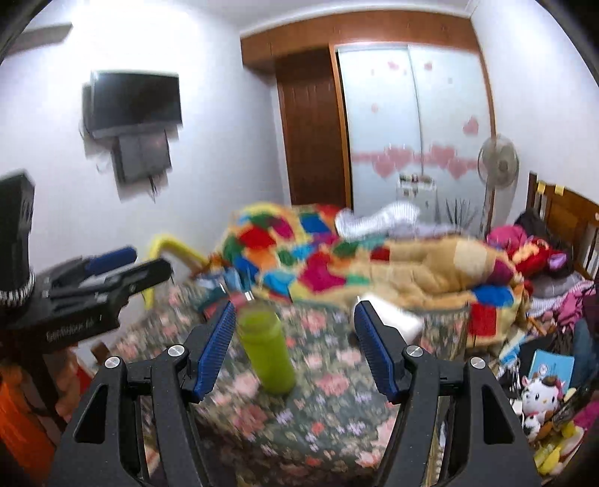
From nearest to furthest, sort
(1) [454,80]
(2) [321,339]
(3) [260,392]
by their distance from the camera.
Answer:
(3) [260,392], (2) [321,339], (1) [454,80]

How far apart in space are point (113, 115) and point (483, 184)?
9.634 ft

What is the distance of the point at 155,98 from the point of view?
1.102 m

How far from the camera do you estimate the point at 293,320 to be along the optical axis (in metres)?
0.526

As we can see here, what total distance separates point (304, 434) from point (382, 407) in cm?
13.5

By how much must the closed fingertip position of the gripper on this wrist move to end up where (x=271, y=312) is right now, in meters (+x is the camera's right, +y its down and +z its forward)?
(-0.030, 0.053, 0.184)

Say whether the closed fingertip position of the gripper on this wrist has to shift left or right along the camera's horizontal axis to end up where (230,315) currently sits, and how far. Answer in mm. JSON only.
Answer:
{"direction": "left", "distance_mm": 32}

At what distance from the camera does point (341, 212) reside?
1.273 m

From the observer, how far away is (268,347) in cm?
29.4

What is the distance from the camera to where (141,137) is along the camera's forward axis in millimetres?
1095

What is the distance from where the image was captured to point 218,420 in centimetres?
30.8

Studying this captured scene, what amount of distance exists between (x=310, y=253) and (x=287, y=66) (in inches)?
98.79

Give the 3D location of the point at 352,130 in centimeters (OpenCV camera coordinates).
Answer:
(58.0, -112.2, 197.2)

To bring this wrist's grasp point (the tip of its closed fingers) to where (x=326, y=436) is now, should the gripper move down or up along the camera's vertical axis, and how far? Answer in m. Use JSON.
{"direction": "down", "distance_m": 0.254}

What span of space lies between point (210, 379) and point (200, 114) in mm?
2072

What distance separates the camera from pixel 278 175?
3.008m

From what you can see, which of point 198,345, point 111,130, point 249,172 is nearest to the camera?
point 198,345

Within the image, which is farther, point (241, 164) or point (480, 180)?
point (241, 164)

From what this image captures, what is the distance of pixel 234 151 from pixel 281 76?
145.4 cm

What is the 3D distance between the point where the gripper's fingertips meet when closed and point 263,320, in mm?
183

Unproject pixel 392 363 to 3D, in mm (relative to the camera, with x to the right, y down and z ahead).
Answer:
(35, 41, 69)

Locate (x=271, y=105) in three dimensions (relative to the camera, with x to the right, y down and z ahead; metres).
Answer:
(-0.278, -1.903, 2.664)

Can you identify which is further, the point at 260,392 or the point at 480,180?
the point at 480,180

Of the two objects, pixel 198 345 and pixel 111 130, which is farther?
pixel 111 130

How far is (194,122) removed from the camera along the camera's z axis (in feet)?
5.159

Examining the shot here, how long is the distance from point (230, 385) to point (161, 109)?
1.632 m

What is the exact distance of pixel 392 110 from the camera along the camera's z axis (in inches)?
67.88
